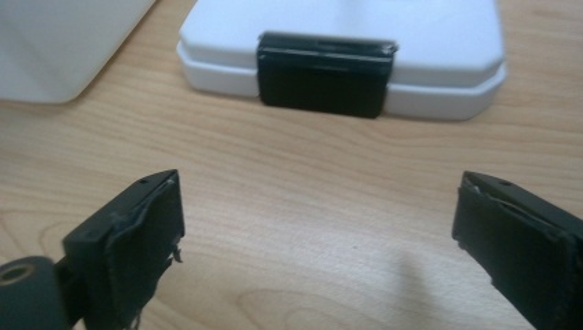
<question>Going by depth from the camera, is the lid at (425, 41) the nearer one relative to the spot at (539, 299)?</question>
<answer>no</answer>
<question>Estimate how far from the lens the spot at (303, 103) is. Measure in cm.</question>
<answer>approximately 16.5 cm</answer>
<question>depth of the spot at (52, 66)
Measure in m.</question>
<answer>approximately 0.162 m</answer>
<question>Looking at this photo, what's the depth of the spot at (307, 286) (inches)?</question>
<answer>approximately 4.7 in</answer>
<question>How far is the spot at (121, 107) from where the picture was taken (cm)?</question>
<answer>approximately 17.9 cm</answer>
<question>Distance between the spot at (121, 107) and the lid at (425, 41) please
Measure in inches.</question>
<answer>approximately 6.9 in</answer>
